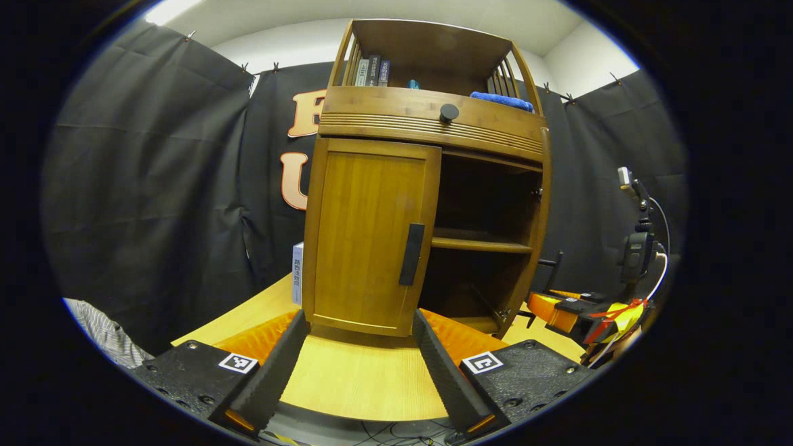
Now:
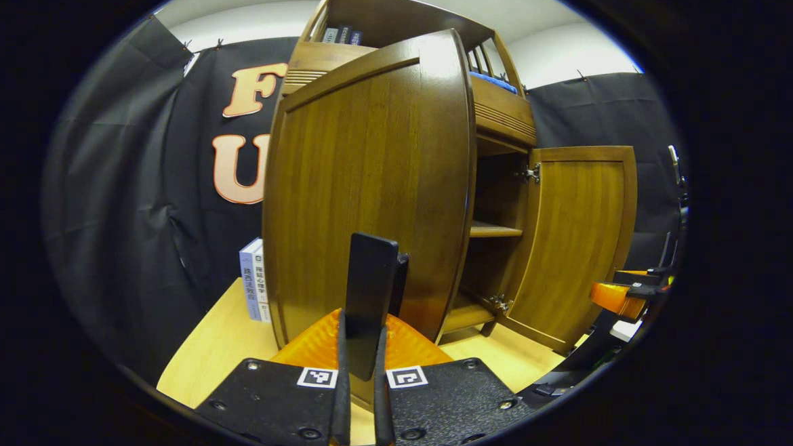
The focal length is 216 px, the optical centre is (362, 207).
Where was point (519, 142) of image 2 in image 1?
[531, 161]
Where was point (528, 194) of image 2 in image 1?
[539, 213]
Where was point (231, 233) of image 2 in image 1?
[293, 234]
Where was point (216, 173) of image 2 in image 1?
[283, 184]
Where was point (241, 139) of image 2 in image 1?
[304, 157]
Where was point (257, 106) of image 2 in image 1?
[316, 128]
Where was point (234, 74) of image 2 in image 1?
[294, 98]
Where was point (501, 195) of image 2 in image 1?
[524, 212]
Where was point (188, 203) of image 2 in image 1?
[258, 206]
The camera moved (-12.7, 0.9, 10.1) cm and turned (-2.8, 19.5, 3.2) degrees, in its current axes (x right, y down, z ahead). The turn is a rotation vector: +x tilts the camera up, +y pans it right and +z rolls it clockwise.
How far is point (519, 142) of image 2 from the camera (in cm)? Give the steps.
Same point in image 1: (531, 161)
Lens distortion: too large to triangulate
Depth by eye ≈ 37.8 cm
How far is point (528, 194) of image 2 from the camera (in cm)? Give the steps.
Same point in image 1: (539, 213)
Lens distortion: too large to triangulate
Depth by eye ≈ 40.2 cm
